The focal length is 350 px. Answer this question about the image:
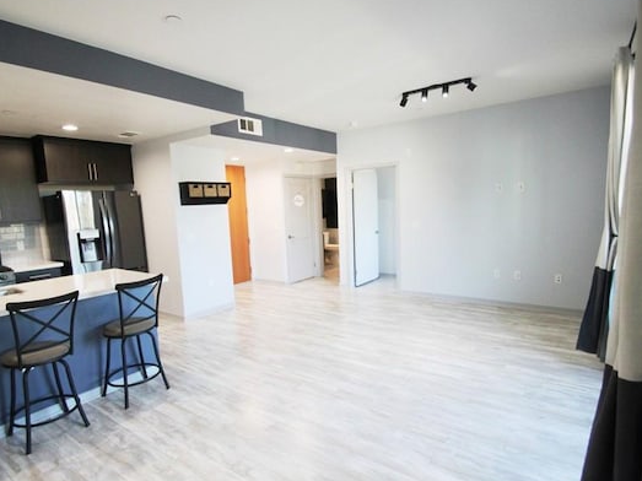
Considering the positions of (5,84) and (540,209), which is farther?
(540,209)

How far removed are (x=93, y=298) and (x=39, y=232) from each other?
260 centimetres

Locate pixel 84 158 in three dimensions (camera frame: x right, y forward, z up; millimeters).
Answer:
(-3084, 4609, 1061)

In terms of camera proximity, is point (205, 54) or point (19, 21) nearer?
point (19, 21)

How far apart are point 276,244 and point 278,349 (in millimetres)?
3393

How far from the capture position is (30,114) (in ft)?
11.1

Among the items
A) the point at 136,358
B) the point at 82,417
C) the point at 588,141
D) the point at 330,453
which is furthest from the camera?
the point at 588,141

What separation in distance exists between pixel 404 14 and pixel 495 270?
151 inches

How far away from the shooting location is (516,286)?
4.88 metres

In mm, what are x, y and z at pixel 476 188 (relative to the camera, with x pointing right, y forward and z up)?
(2252, 5049, 751)

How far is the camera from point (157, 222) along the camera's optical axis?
4950 mm

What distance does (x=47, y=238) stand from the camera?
15.6 feet

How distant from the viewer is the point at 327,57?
117 inches

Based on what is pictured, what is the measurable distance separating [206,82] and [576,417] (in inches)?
161

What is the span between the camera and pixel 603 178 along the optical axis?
13.7 feet

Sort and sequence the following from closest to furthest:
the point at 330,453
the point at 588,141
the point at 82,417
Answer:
the point at 330,453
the point at 82,417
the point at 588,141

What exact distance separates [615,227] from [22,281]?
6.26m

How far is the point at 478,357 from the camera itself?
11.2 feet

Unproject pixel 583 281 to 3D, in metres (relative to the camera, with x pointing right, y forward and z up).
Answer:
(3.33, 4.41, -0.52)

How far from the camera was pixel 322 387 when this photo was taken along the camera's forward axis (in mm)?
3004

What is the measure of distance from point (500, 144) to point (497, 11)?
9.11ft

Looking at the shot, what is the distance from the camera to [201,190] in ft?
16.0
